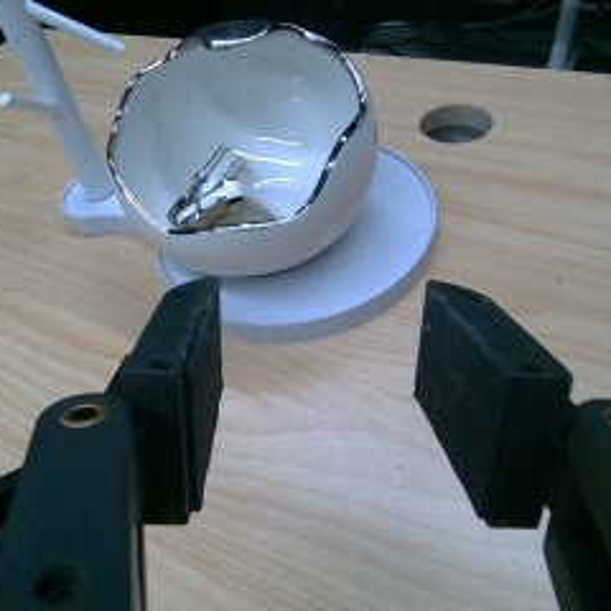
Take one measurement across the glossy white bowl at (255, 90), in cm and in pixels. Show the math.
Physical span ≈ 13.3 cm
Opposite edges: (108, 148), (375, 148)
Span in the image = 375 - 108 = 267 px
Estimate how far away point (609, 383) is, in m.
0.24
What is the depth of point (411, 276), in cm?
29.4
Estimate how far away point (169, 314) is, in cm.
9.2
